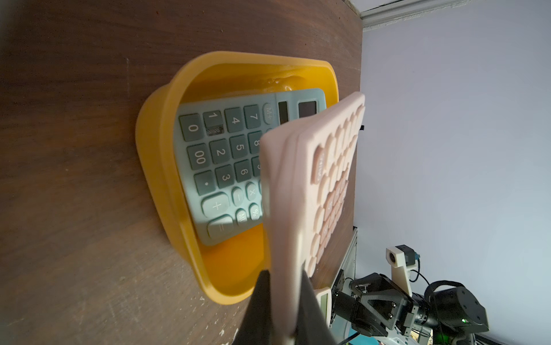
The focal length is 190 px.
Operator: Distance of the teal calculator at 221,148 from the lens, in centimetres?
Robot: 15.8 cm.
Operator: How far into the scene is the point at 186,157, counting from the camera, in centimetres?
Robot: 14.7 cm.
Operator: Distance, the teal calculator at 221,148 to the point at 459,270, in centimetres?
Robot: 90.2 cm.
